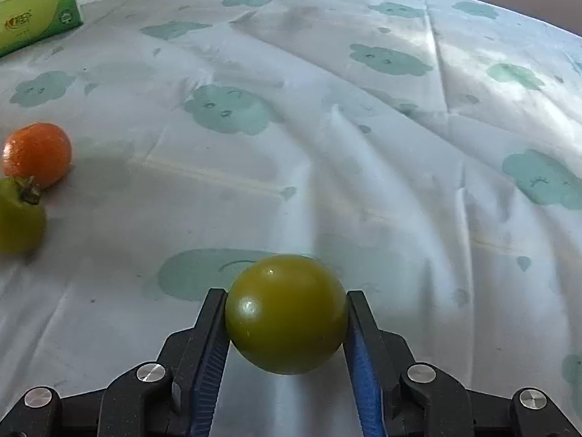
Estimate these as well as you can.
required jaw opening for the green tomato at [287, 305] - 3.4 centimetres
depth to the green tomato at [287, 305] - 9.6 centimetres
